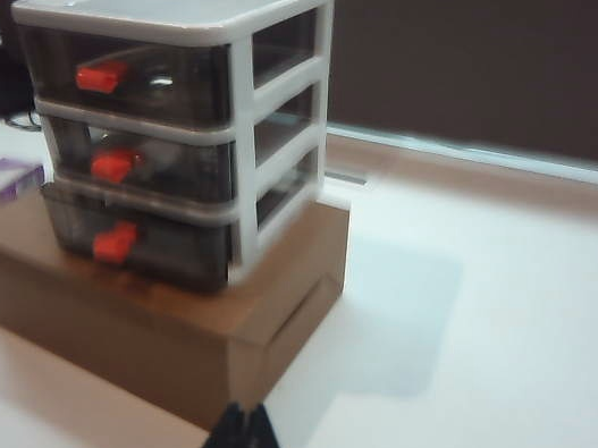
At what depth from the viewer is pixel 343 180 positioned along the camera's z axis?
2.104 ft

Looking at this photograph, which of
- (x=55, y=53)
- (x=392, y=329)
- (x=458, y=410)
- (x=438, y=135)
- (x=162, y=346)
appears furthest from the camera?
(x=438, y=135)

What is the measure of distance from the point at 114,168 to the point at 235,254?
0.277ft

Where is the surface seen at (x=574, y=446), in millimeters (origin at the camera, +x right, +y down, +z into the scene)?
(177, 143, 332)

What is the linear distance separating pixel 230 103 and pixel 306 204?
159 mm

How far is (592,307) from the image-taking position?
0.451 m

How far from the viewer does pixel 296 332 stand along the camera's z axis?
1.224ft

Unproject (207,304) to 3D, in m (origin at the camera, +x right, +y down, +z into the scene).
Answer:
(-0.054, 0.047, 0.300)

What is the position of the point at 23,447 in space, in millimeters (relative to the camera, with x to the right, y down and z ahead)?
(-170, 138, 319)

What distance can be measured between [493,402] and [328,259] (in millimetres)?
152

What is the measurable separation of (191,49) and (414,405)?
0.271 m

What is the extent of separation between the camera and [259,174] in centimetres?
31.1

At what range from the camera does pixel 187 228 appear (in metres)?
0.291

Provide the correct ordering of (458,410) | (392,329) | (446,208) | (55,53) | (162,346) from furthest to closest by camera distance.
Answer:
(446,208)
(392,329)
(458,410)
(162,346)
(55,53)

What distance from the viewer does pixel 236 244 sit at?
30.5cm

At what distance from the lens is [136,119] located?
10.21 inches

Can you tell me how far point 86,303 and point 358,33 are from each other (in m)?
0.516

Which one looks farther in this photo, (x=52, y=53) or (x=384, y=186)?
(x=384, y=186)

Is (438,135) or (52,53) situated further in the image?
(438,135)

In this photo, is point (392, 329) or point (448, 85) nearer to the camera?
point (392, 329)

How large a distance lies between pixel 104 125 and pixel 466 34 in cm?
50.4

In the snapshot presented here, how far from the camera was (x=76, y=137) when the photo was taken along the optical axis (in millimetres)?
284

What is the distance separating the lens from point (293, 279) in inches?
13.33
